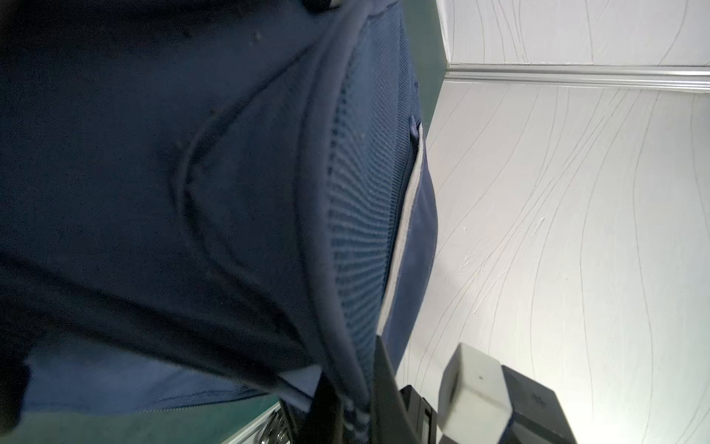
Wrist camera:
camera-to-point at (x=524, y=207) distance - 58.0 centimetres
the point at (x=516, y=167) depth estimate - 59.7 centimetres
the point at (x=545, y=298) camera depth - 54.3 centimetres
